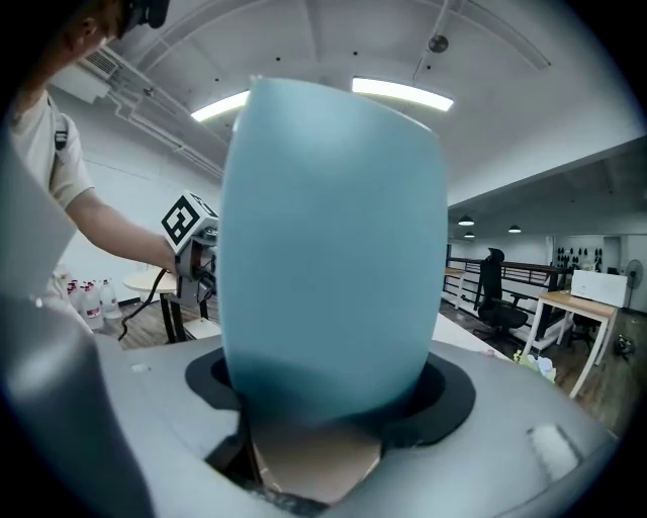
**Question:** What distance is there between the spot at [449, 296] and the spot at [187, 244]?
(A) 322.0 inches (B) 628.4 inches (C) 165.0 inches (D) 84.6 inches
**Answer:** (C)

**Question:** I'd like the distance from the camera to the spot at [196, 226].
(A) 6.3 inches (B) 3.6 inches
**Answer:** (A)

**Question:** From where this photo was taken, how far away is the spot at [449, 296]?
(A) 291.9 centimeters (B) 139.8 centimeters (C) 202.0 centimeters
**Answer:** (A)

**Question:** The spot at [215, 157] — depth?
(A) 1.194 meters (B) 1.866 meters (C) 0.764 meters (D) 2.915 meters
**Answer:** (D)

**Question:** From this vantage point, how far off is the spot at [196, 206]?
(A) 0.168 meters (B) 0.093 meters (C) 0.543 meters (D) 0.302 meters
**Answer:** (A)

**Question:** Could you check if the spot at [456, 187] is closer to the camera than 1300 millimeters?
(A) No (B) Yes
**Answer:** (A)

